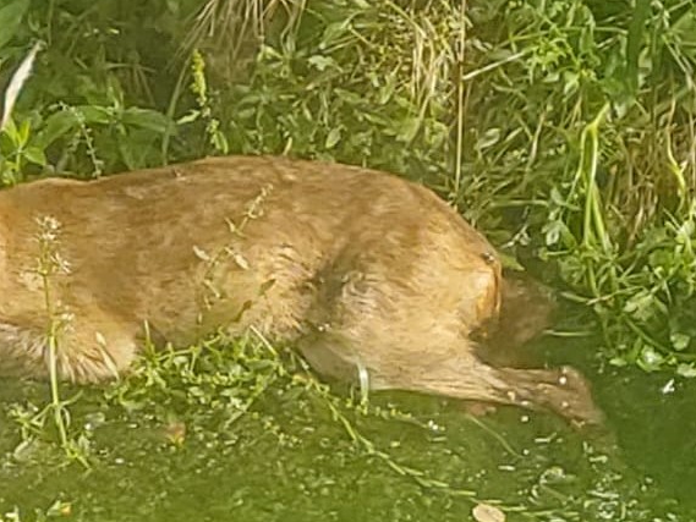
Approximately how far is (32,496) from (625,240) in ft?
5.33

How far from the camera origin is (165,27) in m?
5.75

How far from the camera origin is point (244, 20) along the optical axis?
559 centimetres

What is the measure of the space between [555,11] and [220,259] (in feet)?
3.33

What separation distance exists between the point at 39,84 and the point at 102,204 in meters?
0.53

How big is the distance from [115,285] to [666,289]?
1.32 metres

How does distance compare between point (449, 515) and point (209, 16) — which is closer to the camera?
point (449, 515)

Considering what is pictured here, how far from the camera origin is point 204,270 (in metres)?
5.28

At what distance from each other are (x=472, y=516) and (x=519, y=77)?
127 centimetres

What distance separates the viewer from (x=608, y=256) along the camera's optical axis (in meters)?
5.31

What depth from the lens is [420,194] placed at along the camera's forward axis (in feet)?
17.5

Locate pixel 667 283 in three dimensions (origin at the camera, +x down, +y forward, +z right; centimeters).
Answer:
(5, 521, 75)

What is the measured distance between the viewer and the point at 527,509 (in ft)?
15.7

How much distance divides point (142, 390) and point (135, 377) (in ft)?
0.17

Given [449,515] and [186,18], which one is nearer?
[449,515]

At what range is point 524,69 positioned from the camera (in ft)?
18.0

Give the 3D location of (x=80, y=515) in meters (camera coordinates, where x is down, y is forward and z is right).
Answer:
(0.55, 4.75, -0.58)

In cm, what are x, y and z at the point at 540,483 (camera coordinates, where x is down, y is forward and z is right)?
(49, 487, 42)

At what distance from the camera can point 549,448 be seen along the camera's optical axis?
4.97 m

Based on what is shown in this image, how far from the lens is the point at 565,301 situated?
533 centimetres
